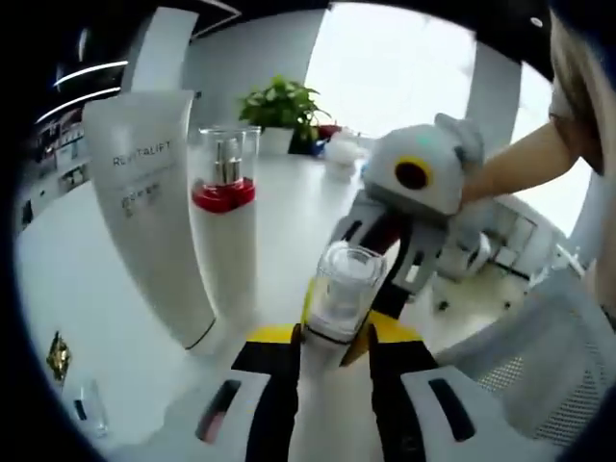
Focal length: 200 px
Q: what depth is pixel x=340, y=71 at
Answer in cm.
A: Pixel x=340, y=71 sits 168.2cm from the camera.
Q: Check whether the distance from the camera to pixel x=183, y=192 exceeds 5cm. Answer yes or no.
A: Yes.
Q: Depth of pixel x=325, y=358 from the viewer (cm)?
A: The camera sees pixel x=325, y=358 at a depth of 10.2cm.
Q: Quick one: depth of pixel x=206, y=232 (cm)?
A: Seen from the camera, pixel x=206, y=232 lies at a depth of 10.5cm.
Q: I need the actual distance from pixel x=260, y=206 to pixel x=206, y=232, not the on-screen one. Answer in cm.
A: The segment joining pixel x=260, y=206 and pixel x=206, y=232 has a length of 28.8cm.
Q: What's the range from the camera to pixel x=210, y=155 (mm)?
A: The distance between the lens and pixel x=210, y=155 is 94mm.
